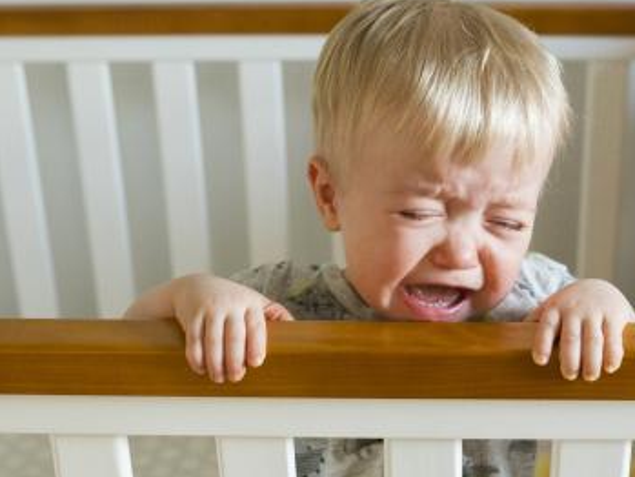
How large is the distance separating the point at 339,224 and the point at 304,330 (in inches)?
6.7

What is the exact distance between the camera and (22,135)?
139 centimetres

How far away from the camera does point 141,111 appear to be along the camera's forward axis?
58.7 inches

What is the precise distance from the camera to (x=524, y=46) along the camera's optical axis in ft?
2.42

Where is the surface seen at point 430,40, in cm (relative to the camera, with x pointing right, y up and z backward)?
(7, 12, -72)

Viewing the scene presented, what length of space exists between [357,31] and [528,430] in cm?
27

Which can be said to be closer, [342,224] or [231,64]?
[342,224]

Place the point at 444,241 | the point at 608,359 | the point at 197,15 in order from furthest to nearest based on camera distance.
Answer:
the point at 197,15
the point at 444,241
the point at 608,359

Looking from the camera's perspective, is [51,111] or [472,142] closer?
[472,142]

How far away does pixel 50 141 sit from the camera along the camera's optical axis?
1.51m

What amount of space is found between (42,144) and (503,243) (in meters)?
0.90

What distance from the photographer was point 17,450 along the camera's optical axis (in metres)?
1.39

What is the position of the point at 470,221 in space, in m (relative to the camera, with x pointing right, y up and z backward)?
(0.09, 0.01, -0.73)

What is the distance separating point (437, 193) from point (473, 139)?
4cm

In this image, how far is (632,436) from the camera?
649 millimetres

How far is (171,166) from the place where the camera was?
4.58 ft

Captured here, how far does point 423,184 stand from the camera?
72 centimetres

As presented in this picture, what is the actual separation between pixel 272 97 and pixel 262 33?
0.24ft

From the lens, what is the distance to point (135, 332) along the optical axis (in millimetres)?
658

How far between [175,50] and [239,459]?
0.74 m

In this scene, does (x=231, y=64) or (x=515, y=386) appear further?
(x=231, y=64)

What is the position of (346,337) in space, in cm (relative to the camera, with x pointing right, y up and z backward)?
(2, -5, -64)

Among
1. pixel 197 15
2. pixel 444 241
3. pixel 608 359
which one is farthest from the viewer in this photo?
pixel 197 15
